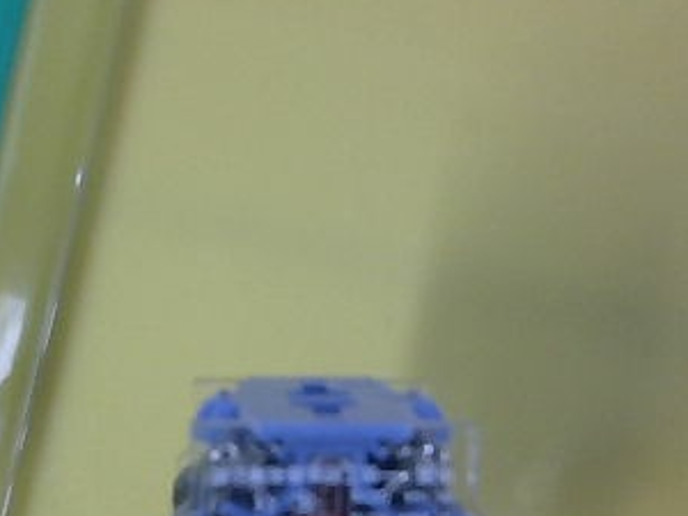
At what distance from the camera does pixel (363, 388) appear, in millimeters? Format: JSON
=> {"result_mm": 158}
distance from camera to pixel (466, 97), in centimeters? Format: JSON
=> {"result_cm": 22.7}
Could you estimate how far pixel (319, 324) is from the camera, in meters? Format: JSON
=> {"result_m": 0.223}
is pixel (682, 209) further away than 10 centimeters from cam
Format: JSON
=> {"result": true}
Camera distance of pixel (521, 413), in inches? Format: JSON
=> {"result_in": 9.1}
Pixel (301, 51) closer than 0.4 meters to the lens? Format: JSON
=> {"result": true}
